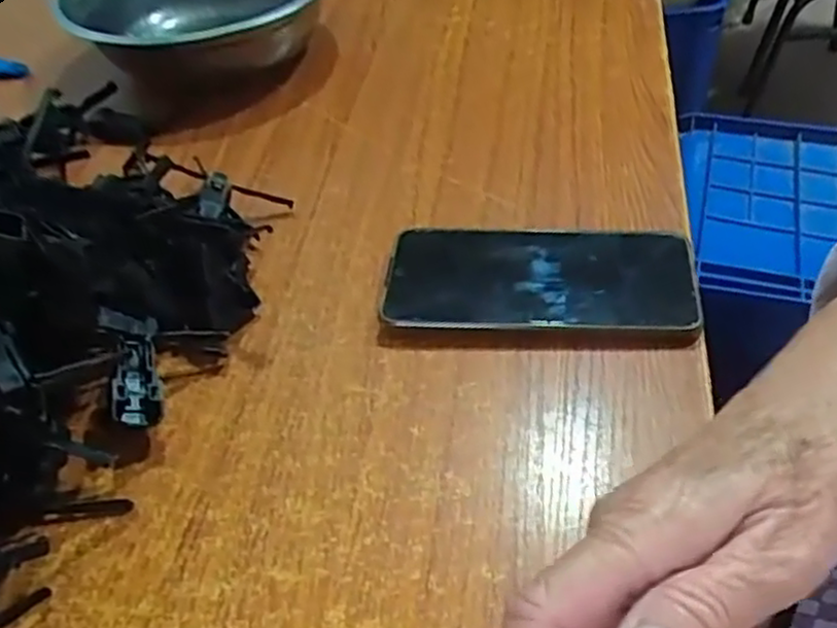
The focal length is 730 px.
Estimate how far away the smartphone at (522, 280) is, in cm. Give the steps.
Opposite edges: (384, 280), (697, 286)
Real size across the view ~ 17.0 cm
Size in the image = sqrt((697 - 384)**2 + (286 - 280)**2) = 313 px
Distance = focal length * real size / size in the image = 730 * 17.0 / 313 = 39.6 cm
